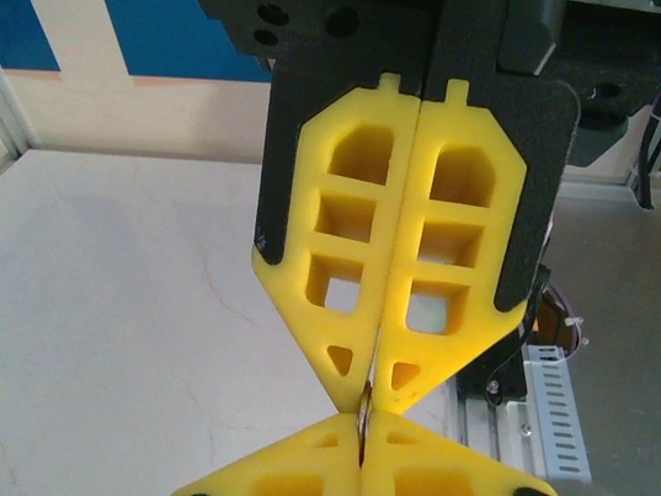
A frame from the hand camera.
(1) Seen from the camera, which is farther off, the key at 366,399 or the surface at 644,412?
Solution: The surface at 644,412
